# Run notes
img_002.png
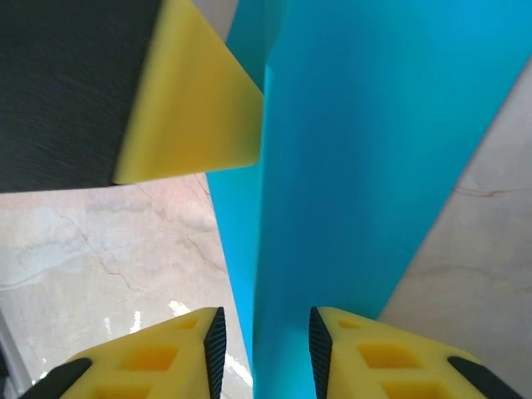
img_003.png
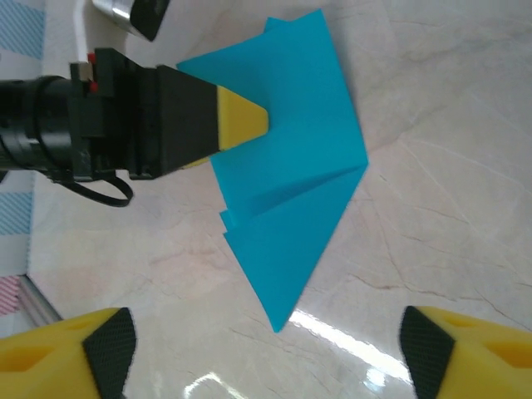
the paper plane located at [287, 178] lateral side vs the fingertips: right
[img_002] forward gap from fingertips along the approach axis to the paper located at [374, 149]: 2 centimeters
